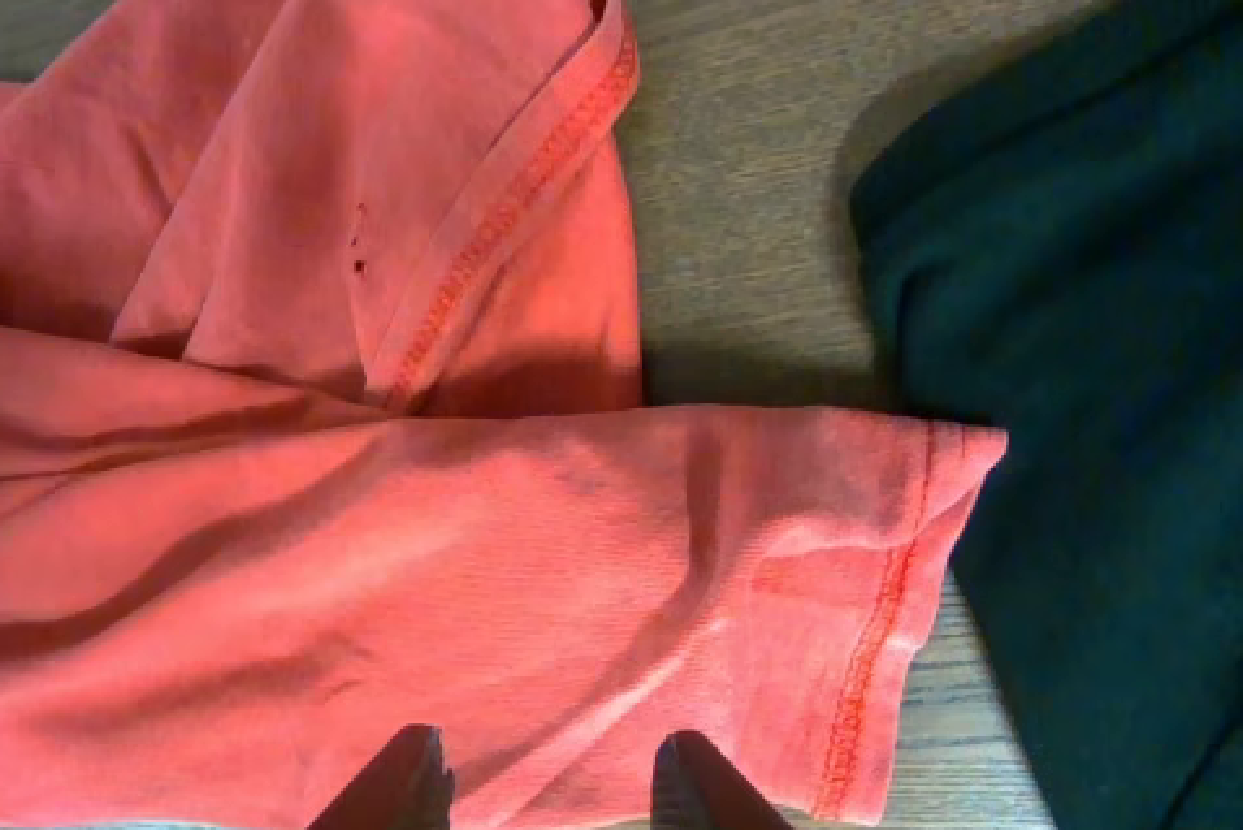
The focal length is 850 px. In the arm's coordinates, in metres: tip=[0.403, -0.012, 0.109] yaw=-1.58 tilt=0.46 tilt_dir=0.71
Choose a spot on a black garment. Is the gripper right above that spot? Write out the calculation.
Black garment: pixel (1122, 214)
Going straight down, the gripper lands at: (683, 583)
Error right in the image: about 0.082 m
Error up in the image: about 0.076 m
Image right, in the arm's axes = (cos(yaw), sin(yaw)) = (cos(-1.58), sin(-1.58)) = (-0.009, -1.000)
Image up, in the arm's axes = (-sin(yaw), cos(yaw)) = (1.000, -0.009)
Move = error right * image right + error up * image up = 0.082 * (-0.009, -1.000) + 0.076 * (1.000, -0.009) = (0.075, -0.083) m
Goal = tip + move = (0.403, -0.012) + (0.075, -0.083) = (0.478, -0.095) m
Distance to move = sqrt(0.075^2 + (-0.083)^2) = 0.112 m
Lined up (within 0.02 m)? 0.112 >= 0.02, so no
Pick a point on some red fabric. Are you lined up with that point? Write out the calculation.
Red fabric: pixel (123, 565)
Going straight down, the gripper lands at: (683, 583)
Error right in the image: about -0.157 m
Error up in the image: about -0.007 m (measured in the arm's xy plane; from this camera angle, the point appears above the landing spot)
Image right, in the arm's axes = (cos(yaw), sin(yaw)) = (cos(-1.58), sin(-1.58)) = (-0.009, -1.000)
Image up, in the arm's axes = (-sin(yaw), cos(yaw)) = (1.000, -0.009)
Move = error right * image right + error up * image up = -0.157 * (-0.009, -1.000) + (-0.007) * (1.000, -0.009) = (-0.006, 0.157) m
Goal = tip + move = (0.403, -0.012) + (-0.006, 0.157) = (0.397, 0.145) m
Distance to move = sqrt((-0.006)^2 + 0.157^2) = 0.157 m
Lined up (within 0.02 m)? 0.157 >= 0.02, so no
